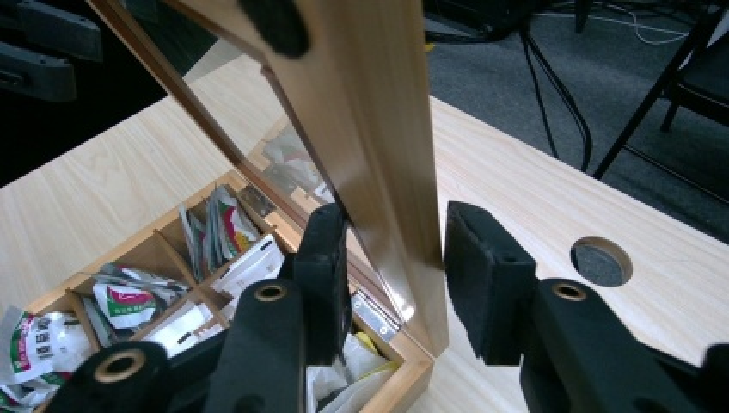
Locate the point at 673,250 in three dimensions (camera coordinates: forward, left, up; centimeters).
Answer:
(32.6, -27.2, -3.9)

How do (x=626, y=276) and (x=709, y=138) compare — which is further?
(x=709, y=138)

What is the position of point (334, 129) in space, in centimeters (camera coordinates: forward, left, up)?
(6.4, 0.5, 1.3)

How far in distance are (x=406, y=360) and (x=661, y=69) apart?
68.64 inches

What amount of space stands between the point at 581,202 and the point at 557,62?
1.401 m

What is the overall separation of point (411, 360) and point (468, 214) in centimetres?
15.4

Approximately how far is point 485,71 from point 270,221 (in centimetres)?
145.4

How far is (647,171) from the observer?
1.122m

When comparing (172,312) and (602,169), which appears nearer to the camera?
(172,312)

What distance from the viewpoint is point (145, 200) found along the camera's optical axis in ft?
1.365

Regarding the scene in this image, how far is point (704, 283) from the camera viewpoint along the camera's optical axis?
30.7cm

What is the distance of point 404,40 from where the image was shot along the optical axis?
1.98 inches

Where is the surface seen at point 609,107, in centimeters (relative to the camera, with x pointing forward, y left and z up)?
(132.2, -87.6, 35.1)

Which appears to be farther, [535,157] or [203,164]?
[203,164]

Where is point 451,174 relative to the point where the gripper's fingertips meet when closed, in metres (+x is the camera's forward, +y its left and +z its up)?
(0.286, -0.084, 0.040)

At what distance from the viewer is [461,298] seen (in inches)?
3.63

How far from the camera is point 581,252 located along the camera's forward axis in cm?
34.0

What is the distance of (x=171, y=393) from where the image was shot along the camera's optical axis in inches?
2.36

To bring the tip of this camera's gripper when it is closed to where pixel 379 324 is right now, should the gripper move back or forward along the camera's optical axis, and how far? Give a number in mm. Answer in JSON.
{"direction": "forward", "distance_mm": 125}

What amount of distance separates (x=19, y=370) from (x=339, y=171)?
28.3cm

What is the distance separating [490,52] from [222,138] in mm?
1581

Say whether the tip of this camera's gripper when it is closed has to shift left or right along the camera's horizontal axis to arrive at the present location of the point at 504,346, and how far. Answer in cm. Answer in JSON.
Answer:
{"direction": "right", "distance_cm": 2.1}

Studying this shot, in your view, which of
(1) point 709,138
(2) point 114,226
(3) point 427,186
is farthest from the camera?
(1) point 709,138

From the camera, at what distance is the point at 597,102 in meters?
1.344

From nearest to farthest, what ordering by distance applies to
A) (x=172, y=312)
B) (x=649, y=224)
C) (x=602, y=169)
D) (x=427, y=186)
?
(x=427, y=186)
(x=172, y=312)
(x=649, y=224)
(x=602, y=169)

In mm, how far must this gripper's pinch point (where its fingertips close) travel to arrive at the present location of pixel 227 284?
200

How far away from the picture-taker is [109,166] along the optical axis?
454mm
